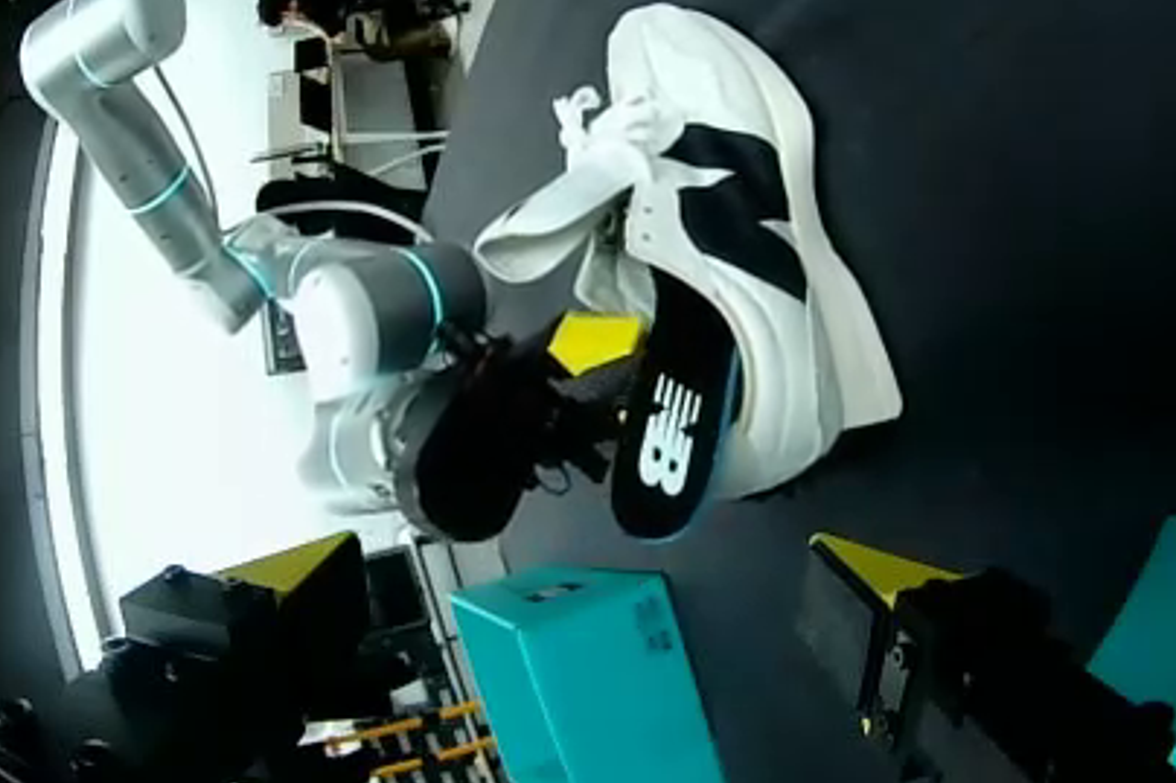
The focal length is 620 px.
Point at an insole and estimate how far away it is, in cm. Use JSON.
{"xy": [685, 394], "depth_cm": 25.4}
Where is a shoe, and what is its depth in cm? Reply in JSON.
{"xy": [702, 141], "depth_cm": 29.7}
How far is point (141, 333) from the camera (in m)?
2.71
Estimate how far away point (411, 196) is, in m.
2.40
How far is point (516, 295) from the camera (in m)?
0.73
